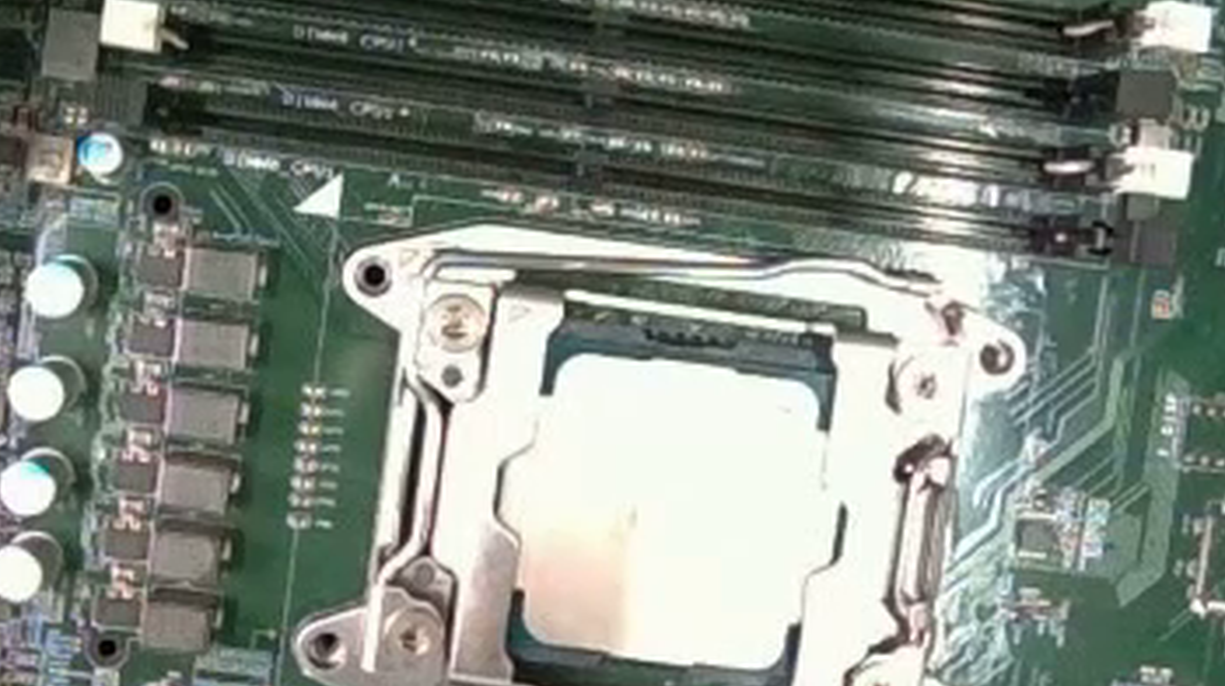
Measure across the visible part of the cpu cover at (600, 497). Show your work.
True span ≈ 8.5 cm
Edges: (375, 475), (949, 533)
Apparent span = √((949 − 375)² + (533 − 475)²) = 577 px
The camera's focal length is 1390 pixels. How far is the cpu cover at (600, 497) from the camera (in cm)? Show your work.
Distance = focal length × true span / apparent span = 1390 × 8.5 / 577 = 20.5 cm
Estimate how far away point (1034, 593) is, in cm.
21.1
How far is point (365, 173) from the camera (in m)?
0.204
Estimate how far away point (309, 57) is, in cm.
19.8
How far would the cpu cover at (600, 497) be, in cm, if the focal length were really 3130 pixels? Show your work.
Distance = focal length × true span / apparent span = 3130 × 8.5 / 577 = 46.1 cm
